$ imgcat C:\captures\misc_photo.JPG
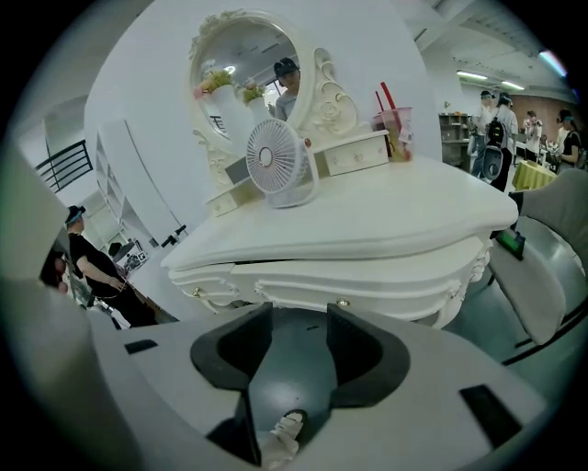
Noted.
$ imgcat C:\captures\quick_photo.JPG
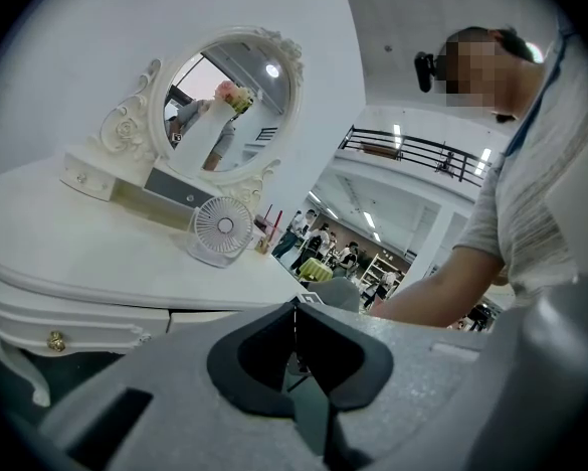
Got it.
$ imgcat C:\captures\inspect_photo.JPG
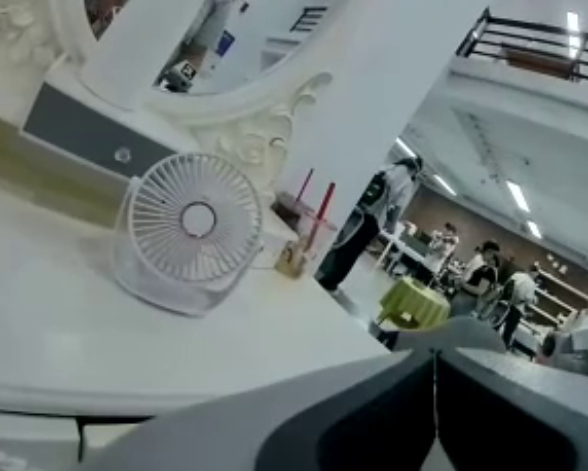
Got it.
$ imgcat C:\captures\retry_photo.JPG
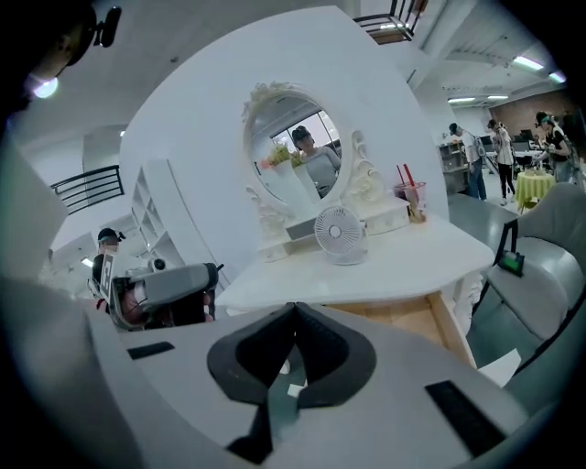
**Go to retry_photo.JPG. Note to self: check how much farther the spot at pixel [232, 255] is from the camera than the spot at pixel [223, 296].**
0.448 m

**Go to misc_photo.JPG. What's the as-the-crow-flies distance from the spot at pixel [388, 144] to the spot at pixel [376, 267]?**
0.356 m

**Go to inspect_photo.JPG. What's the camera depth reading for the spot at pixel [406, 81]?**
0.775 m

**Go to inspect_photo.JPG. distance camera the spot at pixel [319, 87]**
0.648 m

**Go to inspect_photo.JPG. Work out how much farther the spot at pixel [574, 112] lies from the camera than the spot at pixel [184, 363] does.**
1.520 m

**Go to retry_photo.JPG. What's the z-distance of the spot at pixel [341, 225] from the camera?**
0.382 m

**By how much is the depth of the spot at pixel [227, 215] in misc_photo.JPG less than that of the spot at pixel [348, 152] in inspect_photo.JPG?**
0.275 m

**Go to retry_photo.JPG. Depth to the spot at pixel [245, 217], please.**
0.854 m

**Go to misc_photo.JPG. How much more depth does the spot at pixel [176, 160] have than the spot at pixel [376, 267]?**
0.470 m

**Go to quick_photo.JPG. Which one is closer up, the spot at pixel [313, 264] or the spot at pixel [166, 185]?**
the spot at pixel [166, 185]

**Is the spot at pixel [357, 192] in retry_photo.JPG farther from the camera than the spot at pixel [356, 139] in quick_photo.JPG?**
no

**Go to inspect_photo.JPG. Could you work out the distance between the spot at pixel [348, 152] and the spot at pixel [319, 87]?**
0.212 m

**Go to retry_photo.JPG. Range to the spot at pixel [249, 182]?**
0.713 m

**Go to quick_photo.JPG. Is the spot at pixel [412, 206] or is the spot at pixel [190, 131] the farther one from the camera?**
the spot at pixel [412, 206]

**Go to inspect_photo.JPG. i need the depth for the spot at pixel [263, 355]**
0.418 m

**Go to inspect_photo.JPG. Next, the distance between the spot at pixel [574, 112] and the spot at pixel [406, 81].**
2.500 m

